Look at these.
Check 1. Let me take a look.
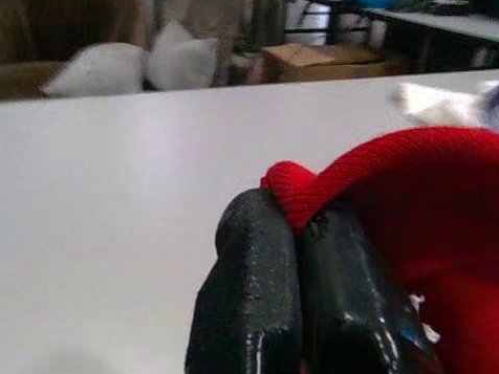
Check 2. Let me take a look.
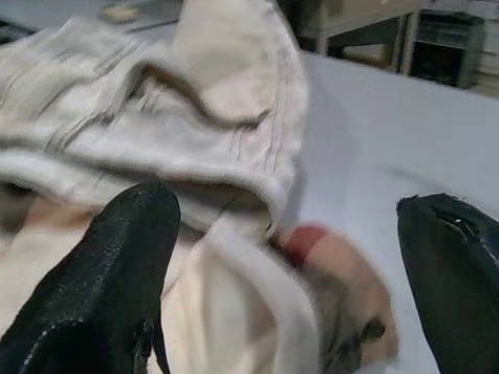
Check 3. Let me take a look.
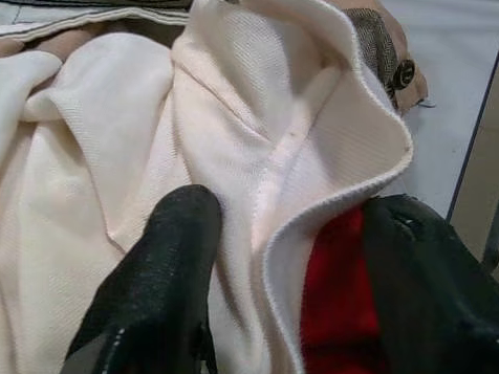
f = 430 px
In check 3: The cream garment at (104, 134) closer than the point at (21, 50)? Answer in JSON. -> {"answer": true}
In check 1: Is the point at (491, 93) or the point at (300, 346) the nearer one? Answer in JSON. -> {"answer": "point at (300, 346)"}
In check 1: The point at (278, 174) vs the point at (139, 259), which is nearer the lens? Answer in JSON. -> {"answer": "point at (278, 174)"}
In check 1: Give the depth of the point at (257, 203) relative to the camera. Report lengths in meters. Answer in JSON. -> {"answer_m": 0.078}
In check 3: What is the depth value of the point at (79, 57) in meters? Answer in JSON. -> {"answer_m": 0.137}
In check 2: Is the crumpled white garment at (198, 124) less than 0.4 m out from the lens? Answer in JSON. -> {"answer": true}
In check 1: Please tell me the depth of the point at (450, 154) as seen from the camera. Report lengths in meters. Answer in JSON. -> {"answer_m": 0.074}
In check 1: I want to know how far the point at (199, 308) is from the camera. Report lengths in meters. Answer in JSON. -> {"answer_m": 0.065}
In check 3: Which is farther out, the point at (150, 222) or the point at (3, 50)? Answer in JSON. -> {"answer": "point at (3, 50)"}
